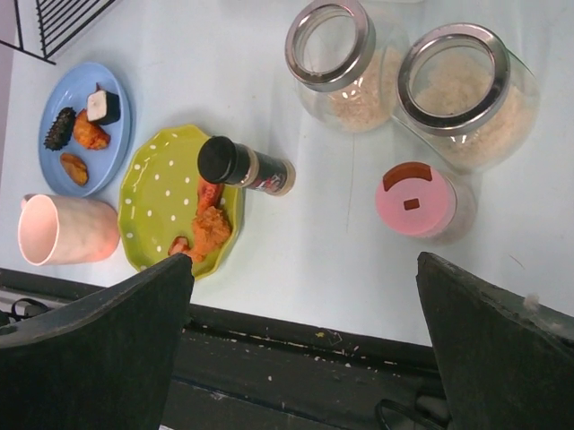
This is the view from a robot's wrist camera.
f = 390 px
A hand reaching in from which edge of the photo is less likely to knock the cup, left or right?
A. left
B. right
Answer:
B
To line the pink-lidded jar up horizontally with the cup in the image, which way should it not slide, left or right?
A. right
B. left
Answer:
A
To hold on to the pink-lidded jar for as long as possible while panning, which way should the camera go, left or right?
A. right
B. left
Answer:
A
